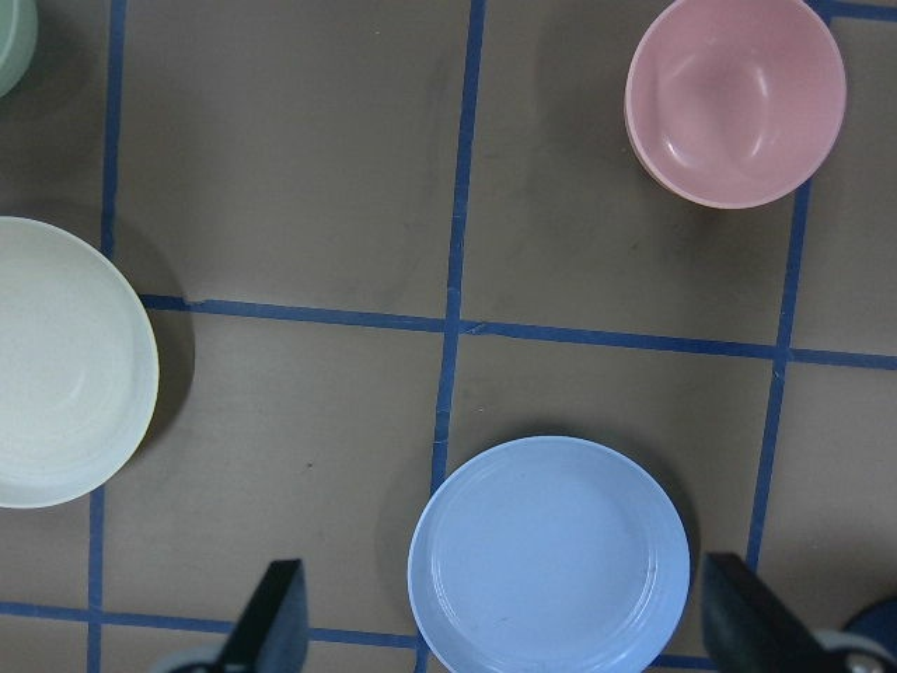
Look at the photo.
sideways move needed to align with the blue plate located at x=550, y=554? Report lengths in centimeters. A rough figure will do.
right by 6 cm

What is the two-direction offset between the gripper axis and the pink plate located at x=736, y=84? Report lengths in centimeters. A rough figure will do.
right by 18 cm, up by 20 cm

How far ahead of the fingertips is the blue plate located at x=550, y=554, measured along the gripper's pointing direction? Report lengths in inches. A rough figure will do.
12 in

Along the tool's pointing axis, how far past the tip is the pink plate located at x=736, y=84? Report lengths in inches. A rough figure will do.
12 in

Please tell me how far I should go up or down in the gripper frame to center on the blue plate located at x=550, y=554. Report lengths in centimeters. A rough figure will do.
down by 14 cm

